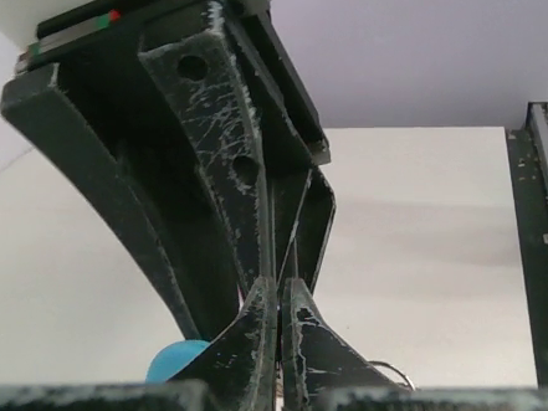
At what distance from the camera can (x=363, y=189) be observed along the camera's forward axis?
609 mm

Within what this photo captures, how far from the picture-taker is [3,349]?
1.545 ft

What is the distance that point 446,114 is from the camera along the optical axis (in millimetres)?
763

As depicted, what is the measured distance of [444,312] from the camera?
42.8cm

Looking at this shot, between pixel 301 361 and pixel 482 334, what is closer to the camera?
pixel 301 361

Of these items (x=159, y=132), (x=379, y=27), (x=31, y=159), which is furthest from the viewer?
(x=31, y=159)

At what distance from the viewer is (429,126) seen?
0.779m

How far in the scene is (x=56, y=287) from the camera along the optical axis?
538 mm

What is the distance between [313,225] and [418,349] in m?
0.242

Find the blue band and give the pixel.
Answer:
(173, 361)

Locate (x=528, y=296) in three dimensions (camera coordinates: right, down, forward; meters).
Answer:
(0.212, 0.076, 0.436)

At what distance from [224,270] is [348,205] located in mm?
404

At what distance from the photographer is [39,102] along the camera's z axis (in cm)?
14.6

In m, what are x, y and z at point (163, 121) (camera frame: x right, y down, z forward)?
(-0.034, -0.026, 0.168)

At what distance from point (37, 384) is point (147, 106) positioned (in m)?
0.353

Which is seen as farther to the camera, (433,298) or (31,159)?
(31,159)

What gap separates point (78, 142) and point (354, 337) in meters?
0.316

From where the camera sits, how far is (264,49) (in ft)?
0.543
